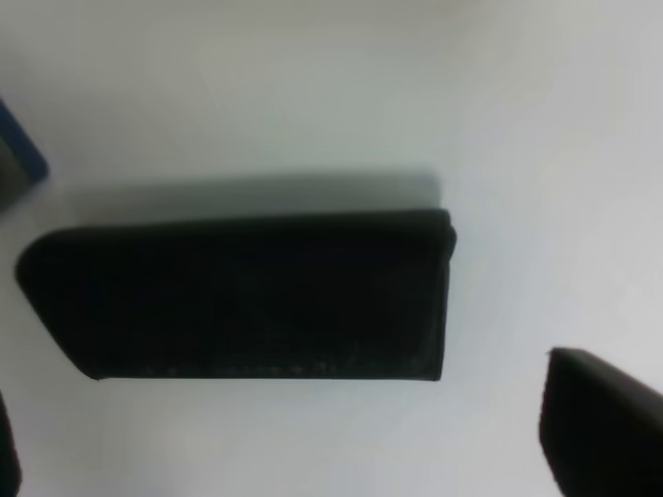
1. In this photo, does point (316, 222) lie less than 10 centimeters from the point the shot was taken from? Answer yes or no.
no
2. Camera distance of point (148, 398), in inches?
About 12.6 inches.
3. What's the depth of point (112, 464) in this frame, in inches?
I'd estimate 13.4 inches.
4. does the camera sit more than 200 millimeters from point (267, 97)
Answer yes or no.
yes
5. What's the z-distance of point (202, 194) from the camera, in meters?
The camera is 0.277 meters from point (202, 194).
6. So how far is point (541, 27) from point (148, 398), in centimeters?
Close to 24.4 centimeters.
